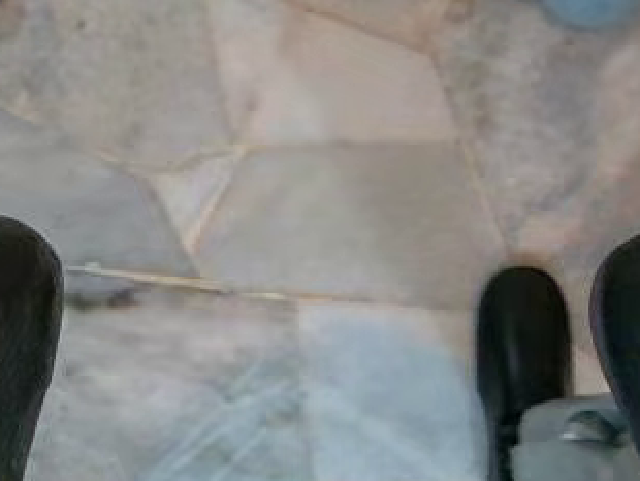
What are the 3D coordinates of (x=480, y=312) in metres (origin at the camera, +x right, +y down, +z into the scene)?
(0.125, 0.057, 0.673)

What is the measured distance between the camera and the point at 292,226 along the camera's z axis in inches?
27.15

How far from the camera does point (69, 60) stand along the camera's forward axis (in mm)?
709

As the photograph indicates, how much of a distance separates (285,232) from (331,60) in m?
0.14

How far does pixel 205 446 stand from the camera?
0.70m

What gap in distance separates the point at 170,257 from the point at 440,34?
0.29 metres

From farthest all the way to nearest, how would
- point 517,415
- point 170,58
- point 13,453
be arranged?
point 170,58 > point 517,415 > point 13,453

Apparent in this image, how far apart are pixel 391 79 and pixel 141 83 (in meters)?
0.21

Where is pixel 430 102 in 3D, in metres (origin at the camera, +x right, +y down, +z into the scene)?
(0.088, -0.111, 0.678)

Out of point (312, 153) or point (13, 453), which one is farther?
point (312, 153)

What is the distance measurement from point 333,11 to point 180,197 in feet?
0.65

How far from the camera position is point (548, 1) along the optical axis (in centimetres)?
67.1

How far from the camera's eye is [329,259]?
68.7 centimetres

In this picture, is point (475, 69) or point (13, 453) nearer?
point (13, 453)

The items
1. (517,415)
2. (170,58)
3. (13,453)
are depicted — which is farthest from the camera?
(170,58)

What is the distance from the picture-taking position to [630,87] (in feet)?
2.18

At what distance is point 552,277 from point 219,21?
1.114ft

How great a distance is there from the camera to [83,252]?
0.71 meters

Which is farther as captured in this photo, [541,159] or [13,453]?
[541,159]

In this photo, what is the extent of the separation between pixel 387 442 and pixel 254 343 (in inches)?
5.19

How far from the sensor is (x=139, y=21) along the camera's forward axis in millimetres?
702

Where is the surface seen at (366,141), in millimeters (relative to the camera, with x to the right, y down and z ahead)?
(37, -80, 683)

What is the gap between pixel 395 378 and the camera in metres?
0.68
